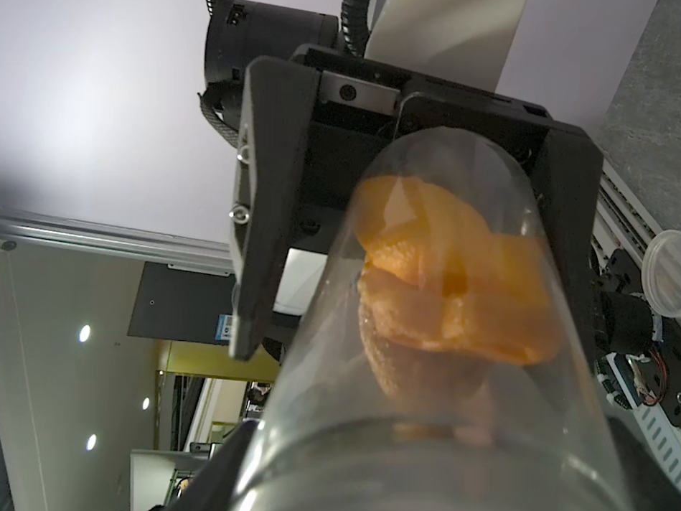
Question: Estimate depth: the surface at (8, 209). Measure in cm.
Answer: Around 83.0 cm.

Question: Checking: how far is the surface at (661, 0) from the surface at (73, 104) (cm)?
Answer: Around 80.8 cm.

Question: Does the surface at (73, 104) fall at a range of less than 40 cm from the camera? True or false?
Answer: False.

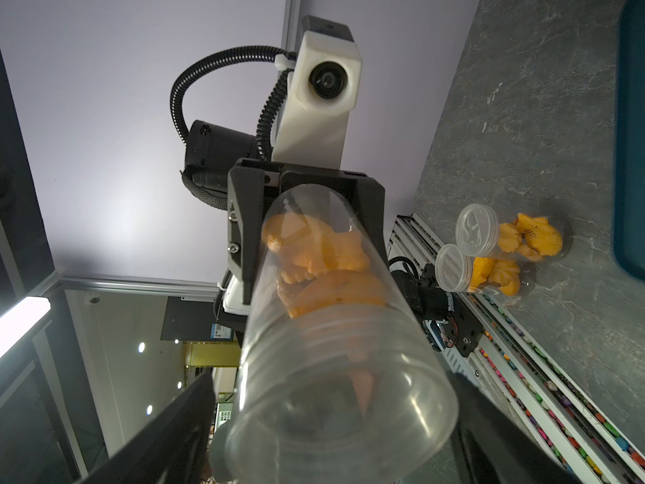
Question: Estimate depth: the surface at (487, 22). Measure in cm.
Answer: Around 51.0 cm.

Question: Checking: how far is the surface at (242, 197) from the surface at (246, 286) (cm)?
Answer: Around 4.9 cm.

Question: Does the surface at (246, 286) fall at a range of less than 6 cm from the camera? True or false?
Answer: False.

